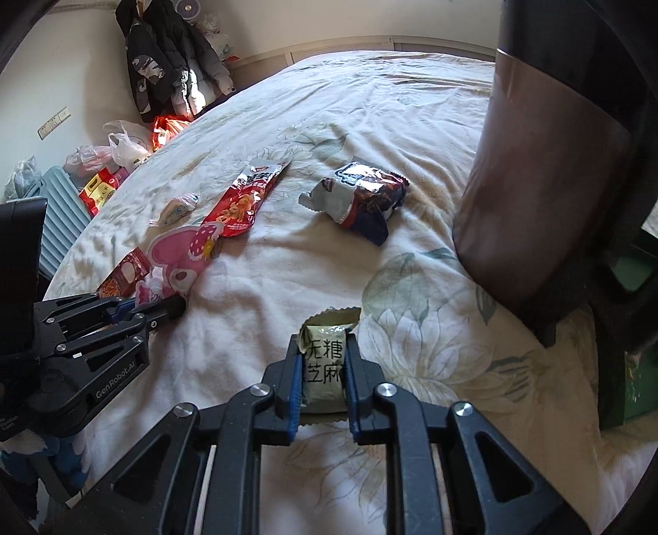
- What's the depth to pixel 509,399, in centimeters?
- Its depth is about 10.7cm.
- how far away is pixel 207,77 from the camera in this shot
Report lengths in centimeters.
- Somewhere near 122.6cm.
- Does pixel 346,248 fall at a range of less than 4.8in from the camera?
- no
